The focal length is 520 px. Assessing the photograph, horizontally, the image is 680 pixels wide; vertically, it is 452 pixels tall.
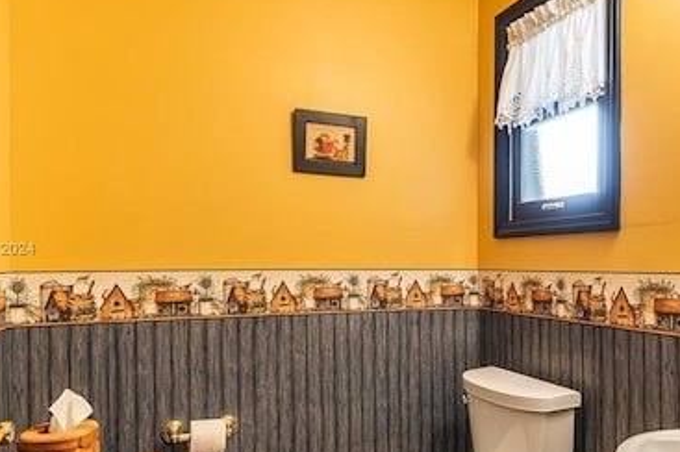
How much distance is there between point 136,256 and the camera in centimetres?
180

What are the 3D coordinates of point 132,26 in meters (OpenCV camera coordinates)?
(-0.67, -0.65, 1.83)

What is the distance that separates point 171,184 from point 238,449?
3.12ft

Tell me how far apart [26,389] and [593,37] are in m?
2.08

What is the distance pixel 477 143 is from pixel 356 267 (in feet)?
2.50

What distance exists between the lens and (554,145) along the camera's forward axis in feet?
5.96

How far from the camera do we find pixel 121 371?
5.80ft

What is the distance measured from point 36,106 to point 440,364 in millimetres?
1678

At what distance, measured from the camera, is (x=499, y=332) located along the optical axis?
2014mm

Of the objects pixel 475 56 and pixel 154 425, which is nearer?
pixel 154 425

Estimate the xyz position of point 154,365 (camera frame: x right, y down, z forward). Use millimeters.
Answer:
(-610, 473, 1790)

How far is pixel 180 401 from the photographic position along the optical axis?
5.90 ft

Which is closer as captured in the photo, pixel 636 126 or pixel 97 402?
pixel 636 126

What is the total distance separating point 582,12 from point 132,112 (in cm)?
151

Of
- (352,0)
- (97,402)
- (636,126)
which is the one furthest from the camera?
(352,0)

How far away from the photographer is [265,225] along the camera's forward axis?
1.93 meters

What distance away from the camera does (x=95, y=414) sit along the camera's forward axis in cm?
174

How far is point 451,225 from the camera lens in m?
2.16

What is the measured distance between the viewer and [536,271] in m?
1.83

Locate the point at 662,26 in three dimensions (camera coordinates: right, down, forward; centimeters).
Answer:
(89, -55, 138)

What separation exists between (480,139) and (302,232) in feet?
2.86

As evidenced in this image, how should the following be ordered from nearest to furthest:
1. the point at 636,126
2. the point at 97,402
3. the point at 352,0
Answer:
1. the point at 636,126
2. the point at 97,402
3. the point at 352,0
